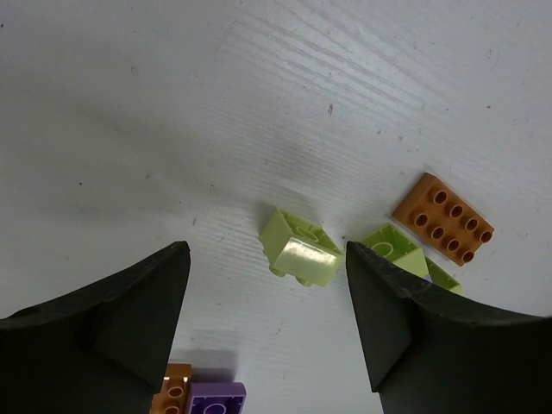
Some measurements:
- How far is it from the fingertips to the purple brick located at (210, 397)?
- It's 0.103 metres.
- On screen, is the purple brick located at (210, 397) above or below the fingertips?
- The purple brick located at (210, 397) appears below the fingertips in the picture.
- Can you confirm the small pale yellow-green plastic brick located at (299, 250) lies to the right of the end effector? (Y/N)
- Y
